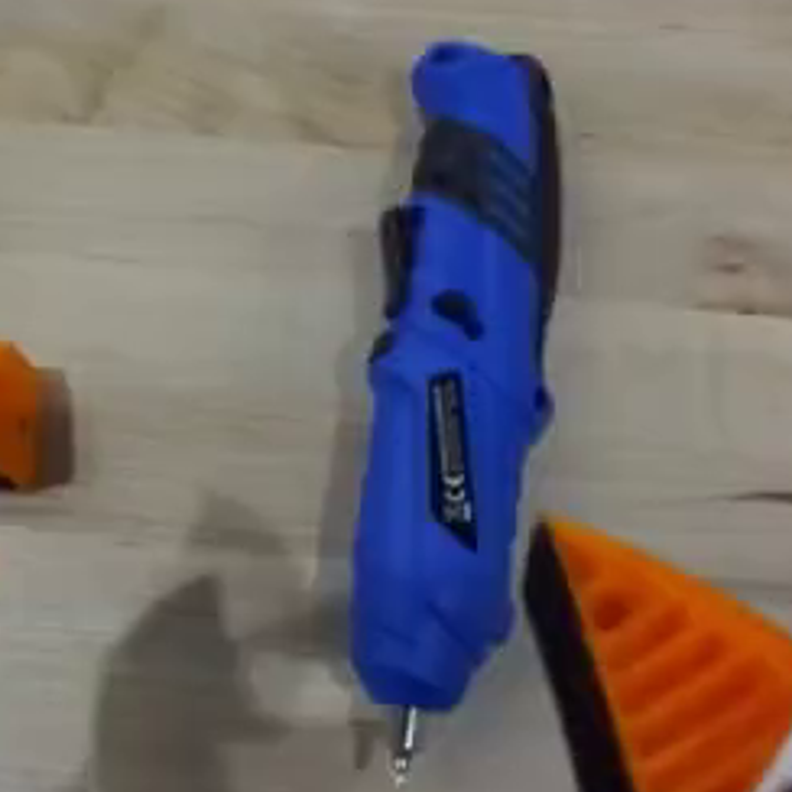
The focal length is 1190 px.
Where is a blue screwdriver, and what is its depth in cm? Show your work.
Position in the image: (472, 232)
Endpoints: (433, 711), (487, 51)
Size in the image = √((487 − 433)² + (711 − 51)²) = 662 px
Actual size ≈ 20.2 cm
Distance from the camera = focal length × actual size ÷ size in the image = 1190 × 20.2 ÷ 662 = 36.3 cm
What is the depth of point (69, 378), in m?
0.391
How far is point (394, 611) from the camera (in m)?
0.335
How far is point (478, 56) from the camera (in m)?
0.366
